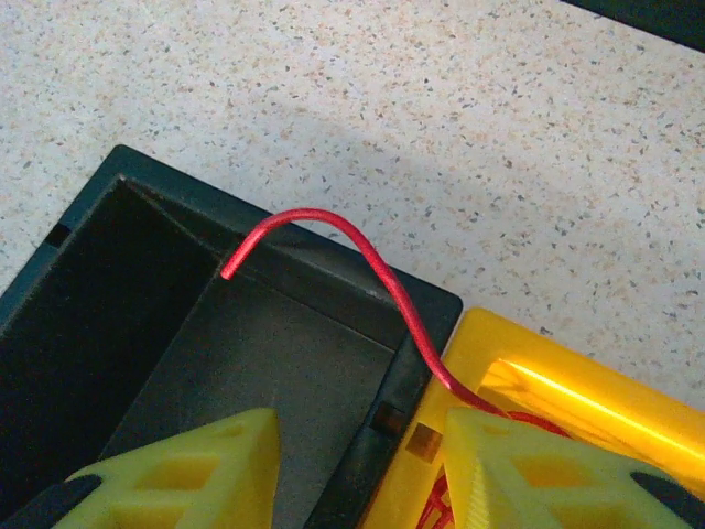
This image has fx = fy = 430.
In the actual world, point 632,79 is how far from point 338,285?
19.5 centimeters

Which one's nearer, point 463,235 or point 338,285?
Point 338,285

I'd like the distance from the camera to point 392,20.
24.5 centimeters

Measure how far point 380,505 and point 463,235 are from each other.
13.0 centimeters

